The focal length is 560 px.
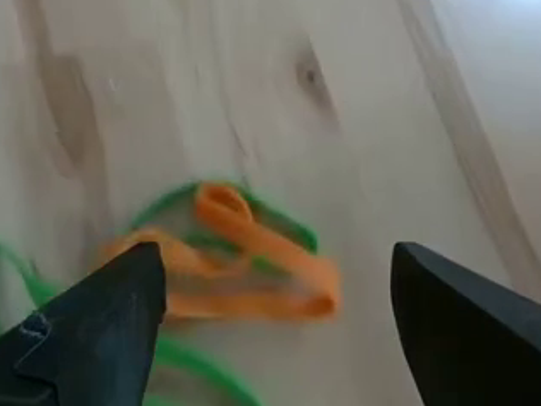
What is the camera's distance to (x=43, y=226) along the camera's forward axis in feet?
0.425

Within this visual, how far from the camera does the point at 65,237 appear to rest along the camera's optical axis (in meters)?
0.130

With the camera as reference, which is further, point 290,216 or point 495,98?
point 495,98

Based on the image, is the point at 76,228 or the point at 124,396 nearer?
the point at 124,396

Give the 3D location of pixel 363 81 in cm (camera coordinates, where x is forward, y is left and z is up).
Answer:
(16.2, -2.7, 3.5)

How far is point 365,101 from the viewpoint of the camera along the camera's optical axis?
0.160m

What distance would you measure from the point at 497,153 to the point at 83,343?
0.454 feet

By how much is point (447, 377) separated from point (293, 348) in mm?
55

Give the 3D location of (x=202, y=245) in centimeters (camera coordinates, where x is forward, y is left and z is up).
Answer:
(13.8, 1.7, -1.0)

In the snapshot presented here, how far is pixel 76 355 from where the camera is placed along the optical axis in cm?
6.3

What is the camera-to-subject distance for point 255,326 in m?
0.137

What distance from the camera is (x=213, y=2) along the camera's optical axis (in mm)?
156

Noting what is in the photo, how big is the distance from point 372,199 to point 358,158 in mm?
12

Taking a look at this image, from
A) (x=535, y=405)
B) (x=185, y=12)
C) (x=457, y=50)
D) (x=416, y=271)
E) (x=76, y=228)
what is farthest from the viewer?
(x=457, y=50)

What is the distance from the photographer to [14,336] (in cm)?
6.7

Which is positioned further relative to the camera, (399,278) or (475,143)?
(475,143)

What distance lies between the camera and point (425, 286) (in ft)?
0.307

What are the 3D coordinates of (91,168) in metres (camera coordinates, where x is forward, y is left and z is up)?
(0.136, 0.044, 0.009)

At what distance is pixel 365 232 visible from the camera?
15.1 centimetres

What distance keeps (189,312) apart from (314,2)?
0.317ft

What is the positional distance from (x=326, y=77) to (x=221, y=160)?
4.0 cm

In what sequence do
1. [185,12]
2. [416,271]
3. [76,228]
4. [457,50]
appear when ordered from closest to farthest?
[416,271]
[76,228]
[185,12]
[457,50]

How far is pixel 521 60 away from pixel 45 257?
15.2 cm
